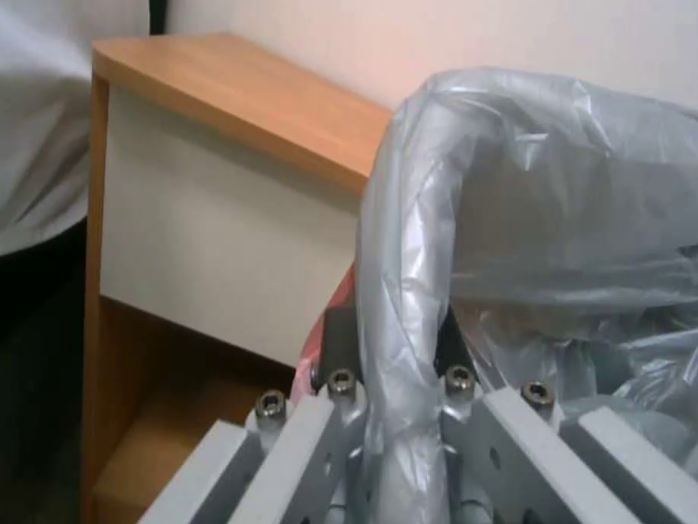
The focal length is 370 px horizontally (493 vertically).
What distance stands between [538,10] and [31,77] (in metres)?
0.614

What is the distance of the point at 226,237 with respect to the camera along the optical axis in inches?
12.71

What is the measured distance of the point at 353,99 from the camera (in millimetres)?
534

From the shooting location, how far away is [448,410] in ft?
0.325

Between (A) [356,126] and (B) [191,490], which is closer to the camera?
(B) [191,490]

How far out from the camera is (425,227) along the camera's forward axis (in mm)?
119

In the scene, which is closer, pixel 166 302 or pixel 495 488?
pixel 495 488

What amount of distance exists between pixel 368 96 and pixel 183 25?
0.954 ft

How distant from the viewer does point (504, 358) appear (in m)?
0.195

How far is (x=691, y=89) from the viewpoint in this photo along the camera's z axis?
58.2 centimetres

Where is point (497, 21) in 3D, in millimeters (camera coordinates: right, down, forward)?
(222, -269, 554)

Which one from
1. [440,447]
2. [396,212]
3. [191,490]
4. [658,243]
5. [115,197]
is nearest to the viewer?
[191,490]

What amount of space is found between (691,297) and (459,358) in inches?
5.69

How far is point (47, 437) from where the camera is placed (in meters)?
0.502

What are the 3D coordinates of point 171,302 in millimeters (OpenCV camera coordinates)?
(-163, 29, 346)

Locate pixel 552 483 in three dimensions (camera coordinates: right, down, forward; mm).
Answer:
(38, 31, 68)

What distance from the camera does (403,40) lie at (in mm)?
564

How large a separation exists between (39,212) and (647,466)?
1.430 feet

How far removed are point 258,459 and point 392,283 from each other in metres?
0.053

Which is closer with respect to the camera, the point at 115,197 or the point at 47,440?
the point at 115,197

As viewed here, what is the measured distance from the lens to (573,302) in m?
0.181

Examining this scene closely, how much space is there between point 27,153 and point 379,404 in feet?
1.197

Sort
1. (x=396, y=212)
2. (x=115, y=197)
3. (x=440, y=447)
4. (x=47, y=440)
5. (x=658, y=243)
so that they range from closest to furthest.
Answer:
(x=440, y=447)
(x=396, y=212)
(x=658, y=243)
(x=115, y=197)
(x=47, y=440)
